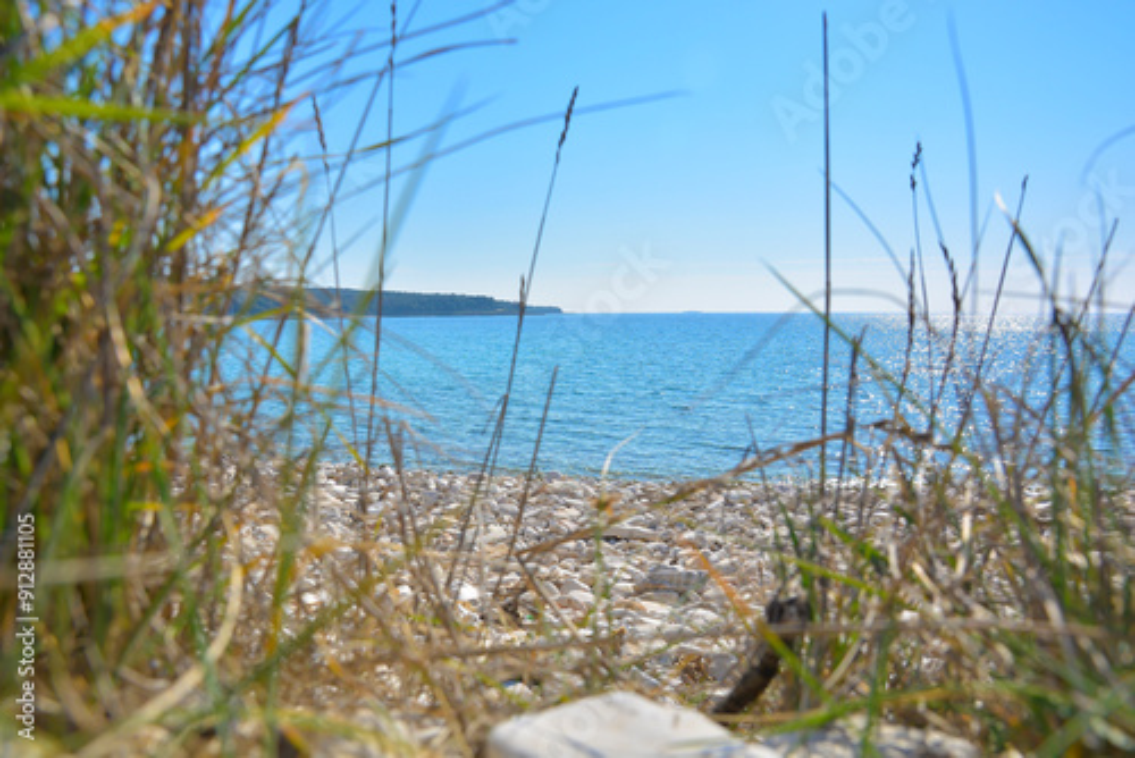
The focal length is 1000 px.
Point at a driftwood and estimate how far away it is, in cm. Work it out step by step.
Location: (766, 654)
Endpoints: (727, 713), (802, 598)
Span in pixels = sqrt((802 - 727)^2 + (713 - 598)^2) = 137 px
Real span ≈ 18.0 cm
Distance = focal length * real span / span in pixels = 1000 * 18.0 / 137 = 131.4 cm
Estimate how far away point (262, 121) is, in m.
1.200
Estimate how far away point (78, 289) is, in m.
1.017
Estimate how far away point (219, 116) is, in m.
1.180
